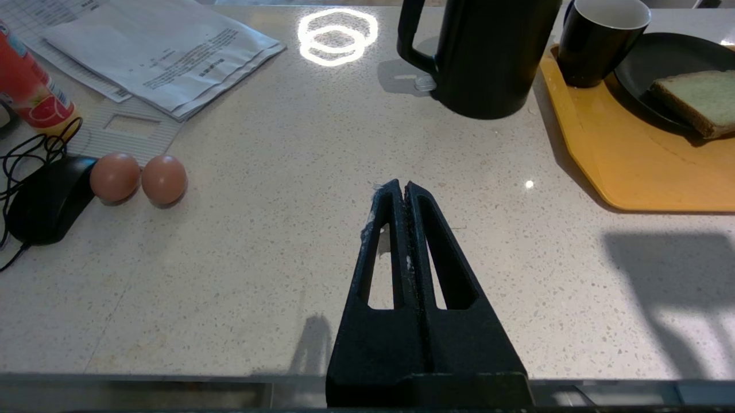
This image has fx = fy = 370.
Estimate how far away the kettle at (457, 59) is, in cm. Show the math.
Physical size ≈ 16.1 cm
Edges: (405, 59), (540, 59)
Apparent size = 540 − 405 = 135 px
Distance from the camera = focal length × physical size ÷ apparent size = 370 × 16.1 ÷ 135 = 44.1 cm
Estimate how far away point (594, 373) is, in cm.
32.3
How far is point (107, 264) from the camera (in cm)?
38.4
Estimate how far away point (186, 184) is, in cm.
43.8
